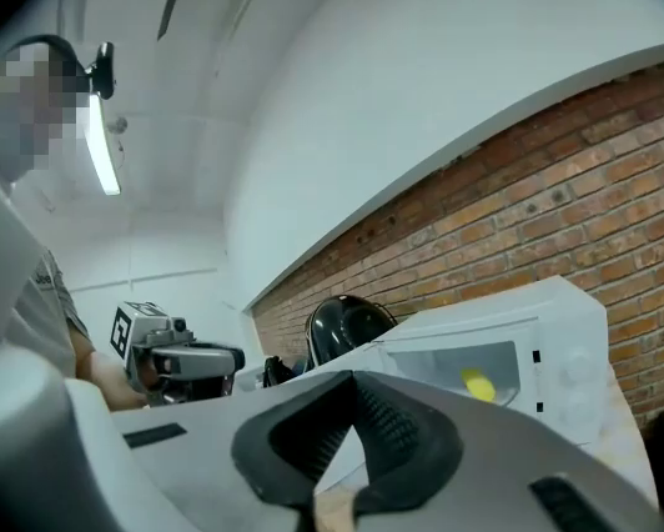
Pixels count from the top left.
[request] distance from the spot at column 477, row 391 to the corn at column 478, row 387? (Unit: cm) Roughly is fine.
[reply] 1 cm
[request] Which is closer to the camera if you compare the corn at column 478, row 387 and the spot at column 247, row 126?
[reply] the corn at column 478, row 387
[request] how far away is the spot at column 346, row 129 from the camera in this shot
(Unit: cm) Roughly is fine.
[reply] 65 cm
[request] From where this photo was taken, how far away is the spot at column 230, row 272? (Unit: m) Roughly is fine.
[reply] 2.73 m
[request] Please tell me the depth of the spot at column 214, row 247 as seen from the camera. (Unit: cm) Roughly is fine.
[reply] 272 cm
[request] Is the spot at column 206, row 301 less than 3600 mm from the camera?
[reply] yes
